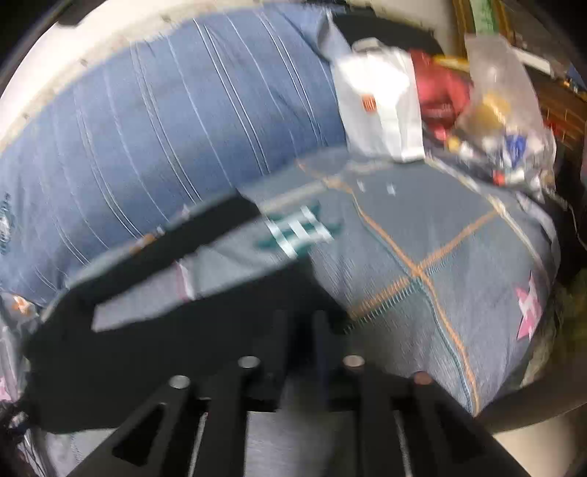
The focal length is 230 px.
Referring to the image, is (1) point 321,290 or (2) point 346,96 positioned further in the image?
(2) point 346,96

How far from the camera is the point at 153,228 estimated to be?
1.315 ft

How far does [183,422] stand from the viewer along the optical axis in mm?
50

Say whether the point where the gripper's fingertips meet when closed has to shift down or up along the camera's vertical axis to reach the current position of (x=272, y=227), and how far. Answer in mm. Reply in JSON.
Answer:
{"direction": "up", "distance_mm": 74}

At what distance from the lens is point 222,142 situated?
0.38 meters

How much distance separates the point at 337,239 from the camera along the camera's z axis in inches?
9.46

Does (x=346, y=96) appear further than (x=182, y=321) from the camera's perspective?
Yes

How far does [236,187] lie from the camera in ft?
1.40

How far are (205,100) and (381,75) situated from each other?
1.064ft

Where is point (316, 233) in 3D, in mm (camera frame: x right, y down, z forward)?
(24, -27, 252)

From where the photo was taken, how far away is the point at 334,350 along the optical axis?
0.09 metres

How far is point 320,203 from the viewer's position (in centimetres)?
28.8

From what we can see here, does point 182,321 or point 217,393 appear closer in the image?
point 217,393

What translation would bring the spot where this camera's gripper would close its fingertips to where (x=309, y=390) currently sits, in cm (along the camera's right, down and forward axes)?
(0.9, 6.4, 2.2)

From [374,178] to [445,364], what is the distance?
0.893ft

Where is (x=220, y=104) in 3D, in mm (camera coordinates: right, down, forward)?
(-142, -293, 343)

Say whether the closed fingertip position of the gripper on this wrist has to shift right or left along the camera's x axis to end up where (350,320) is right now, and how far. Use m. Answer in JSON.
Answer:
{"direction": "right", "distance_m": 0.046}

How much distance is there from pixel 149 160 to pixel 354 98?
40.7 centimetres

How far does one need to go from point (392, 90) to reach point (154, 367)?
1.637 ft

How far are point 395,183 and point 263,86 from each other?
12.57 inches

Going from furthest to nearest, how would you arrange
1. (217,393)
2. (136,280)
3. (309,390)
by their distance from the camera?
(136,280)
(309,390)
(217,393)

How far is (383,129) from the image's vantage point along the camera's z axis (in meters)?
0.33

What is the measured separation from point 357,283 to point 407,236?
0.08 metres

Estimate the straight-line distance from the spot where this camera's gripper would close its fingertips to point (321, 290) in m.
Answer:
0.07

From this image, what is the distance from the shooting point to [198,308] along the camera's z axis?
0.660 ft

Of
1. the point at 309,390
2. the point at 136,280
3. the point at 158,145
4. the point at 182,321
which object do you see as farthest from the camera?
the point at 158,145

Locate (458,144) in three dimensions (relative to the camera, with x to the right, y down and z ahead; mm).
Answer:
(319, -223, 314)
